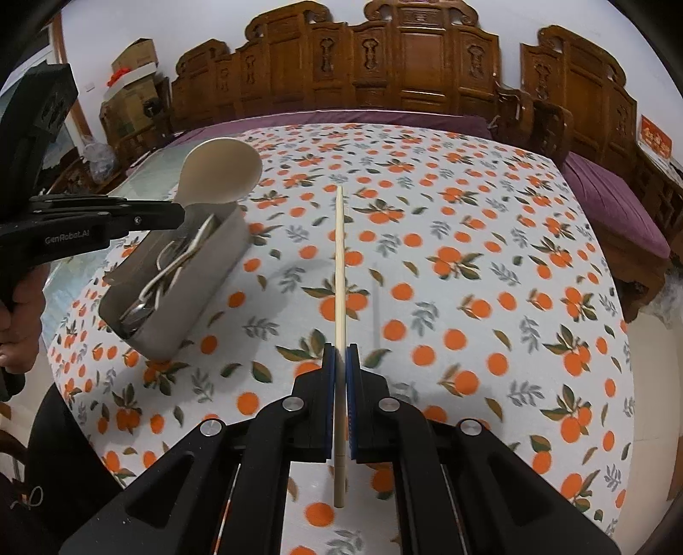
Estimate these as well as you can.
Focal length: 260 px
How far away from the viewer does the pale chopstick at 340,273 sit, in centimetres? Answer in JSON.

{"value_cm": 14.8}

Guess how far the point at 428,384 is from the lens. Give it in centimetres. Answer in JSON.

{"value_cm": 19.2}

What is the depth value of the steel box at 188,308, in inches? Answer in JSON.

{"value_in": 9.5}

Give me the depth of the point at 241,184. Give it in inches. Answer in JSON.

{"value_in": 6.5}

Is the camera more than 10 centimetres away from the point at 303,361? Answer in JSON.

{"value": true}

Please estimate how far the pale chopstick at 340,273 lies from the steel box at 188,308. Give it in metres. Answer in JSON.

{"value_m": 0.186}

